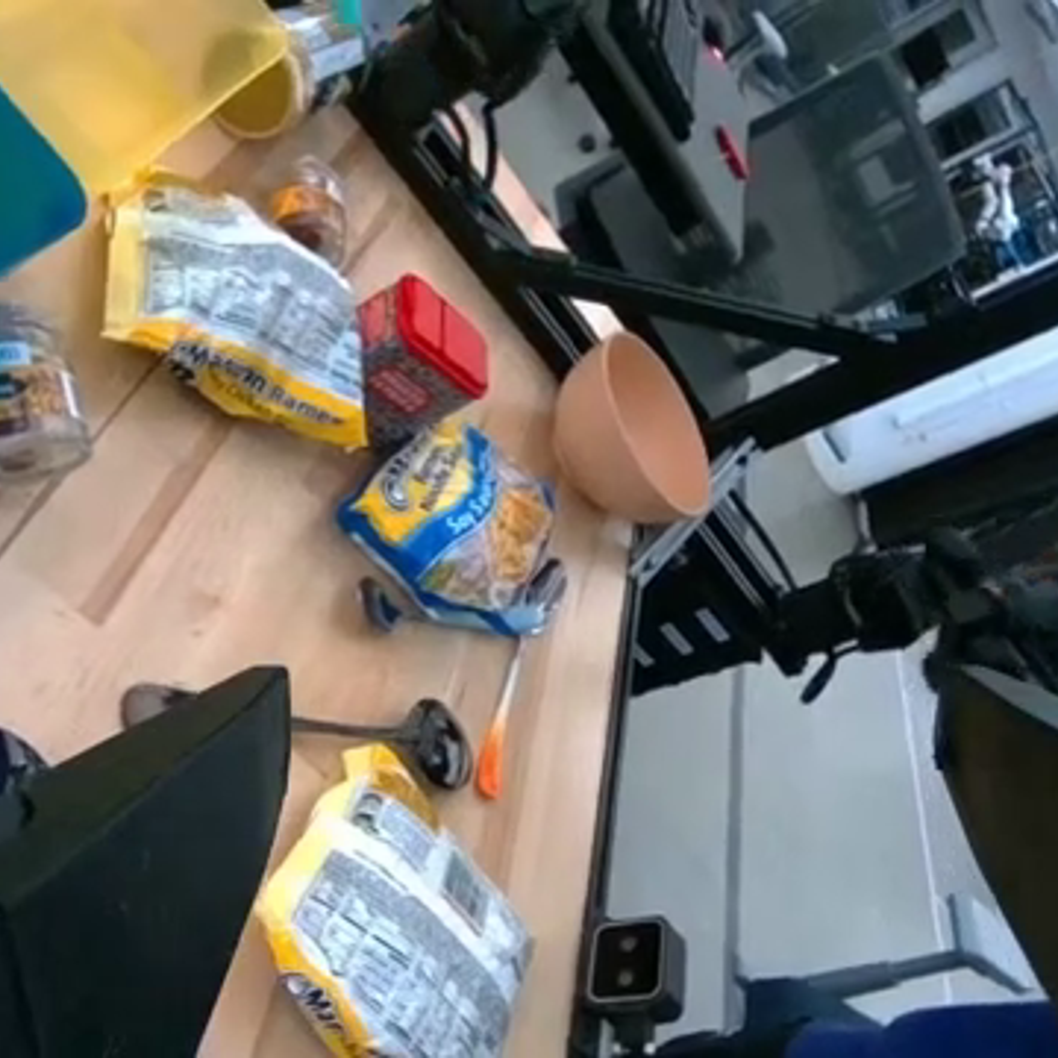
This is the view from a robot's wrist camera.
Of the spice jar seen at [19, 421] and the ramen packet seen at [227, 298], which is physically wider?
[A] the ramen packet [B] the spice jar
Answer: A
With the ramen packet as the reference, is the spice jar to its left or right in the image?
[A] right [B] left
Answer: B
